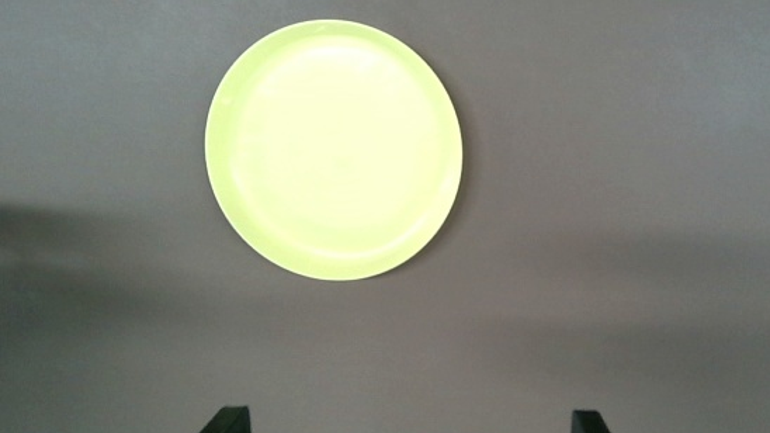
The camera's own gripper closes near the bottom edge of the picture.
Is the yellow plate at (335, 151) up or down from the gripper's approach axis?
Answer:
up
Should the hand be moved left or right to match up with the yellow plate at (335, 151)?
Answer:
left
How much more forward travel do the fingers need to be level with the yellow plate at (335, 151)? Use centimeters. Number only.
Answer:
24.5
